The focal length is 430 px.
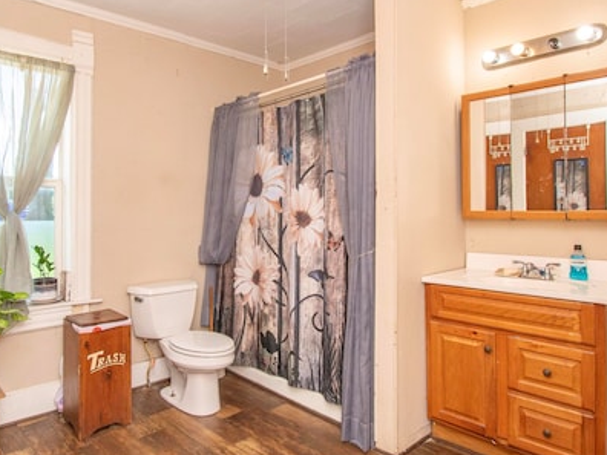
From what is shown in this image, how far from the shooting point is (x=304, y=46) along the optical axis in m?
3.32

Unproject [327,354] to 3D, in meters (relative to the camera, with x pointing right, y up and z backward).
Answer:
(0.12, -0.73, -2.52)

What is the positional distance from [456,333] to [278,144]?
149 cm

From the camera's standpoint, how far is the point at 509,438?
2128 mm

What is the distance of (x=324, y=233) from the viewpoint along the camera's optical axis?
2526 mm

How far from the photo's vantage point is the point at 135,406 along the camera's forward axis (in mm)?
2564

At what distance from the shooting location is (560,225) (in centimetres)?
250

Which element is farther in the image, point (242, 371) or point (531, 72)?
point (242, 371)

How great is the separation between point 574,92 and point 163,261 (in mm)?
2629

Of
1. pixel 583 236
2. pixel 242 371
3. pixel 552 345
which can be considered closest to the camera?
pixel 552 345

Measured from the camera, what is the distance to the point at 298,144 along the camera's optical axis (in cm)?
265

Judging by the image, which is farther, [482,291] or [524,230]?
[524,230]

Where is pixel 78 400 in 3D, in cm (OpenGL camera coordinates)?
(-119, -91, -215)

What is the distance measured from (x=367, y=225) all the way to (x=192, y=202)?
1.47 m

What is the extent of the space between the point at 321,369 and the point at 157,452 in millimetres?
987

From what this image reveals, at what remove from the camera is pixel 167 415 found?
2483 mm

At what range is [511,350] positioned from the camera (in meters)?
2.13

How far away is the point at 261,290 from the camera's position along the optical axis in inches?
113

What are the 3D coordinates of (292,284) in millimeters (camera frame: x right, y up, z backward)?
(-90, -349, -2680)

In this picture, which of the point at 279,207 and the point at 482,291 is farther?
the point at 279,207

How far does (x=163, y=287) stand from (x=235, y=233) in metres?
0.62

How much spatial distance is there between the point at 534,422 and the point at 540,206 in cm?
109

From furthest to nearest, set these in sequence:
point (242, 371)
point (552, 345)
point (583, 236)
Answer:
point (242, 371) → point (583, 236) → point (552, 345)
